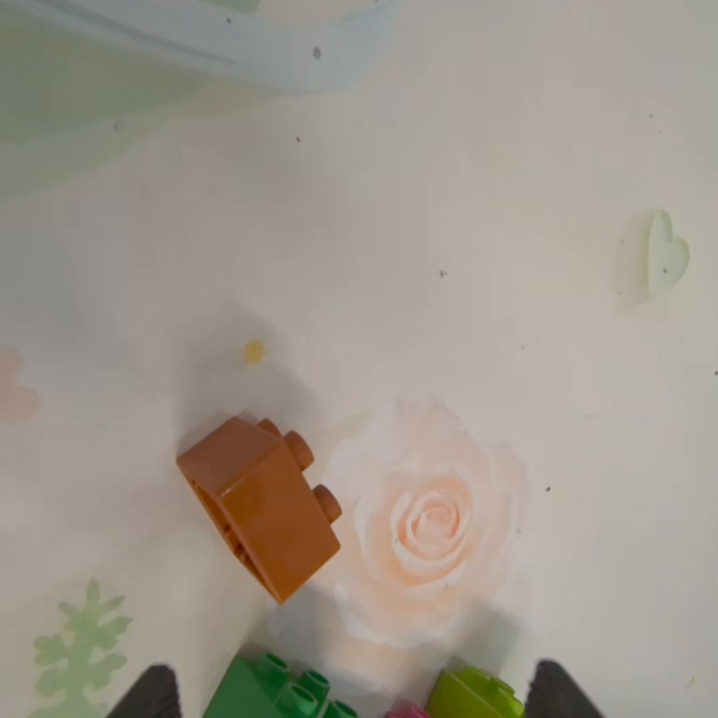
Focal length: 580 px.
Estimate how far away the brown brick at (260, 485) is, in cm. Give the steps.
Actual size ≈ 4.4 cm
Opposite edges: (220, 425), (318, 571)
Size in pixels = sqrt((318 - 220)^2 + (571 - 425)^2) = 176 px
Depth = focal length * actual size / size in pixels = 580 * 4.4 / 176 = 14.5 cm
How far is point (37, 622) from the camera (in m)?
0.142
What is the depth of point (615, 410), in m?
0.257
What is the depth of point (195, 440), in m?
0.159
